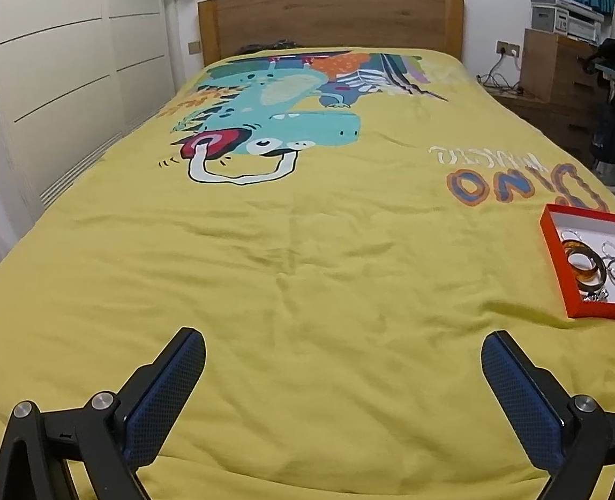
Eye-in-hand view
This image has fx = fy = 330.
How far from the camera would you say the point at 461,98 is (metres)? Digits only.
1.047

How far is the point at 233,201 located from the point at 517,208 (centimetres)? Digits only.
48.4

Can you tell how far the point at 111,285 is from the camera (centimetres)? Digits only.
42.6

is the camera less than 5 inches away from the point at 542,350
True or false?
False.

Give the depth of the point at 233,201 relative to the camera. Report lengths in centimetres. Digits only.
55.1

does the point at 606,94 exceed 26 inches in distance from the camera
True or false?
True.

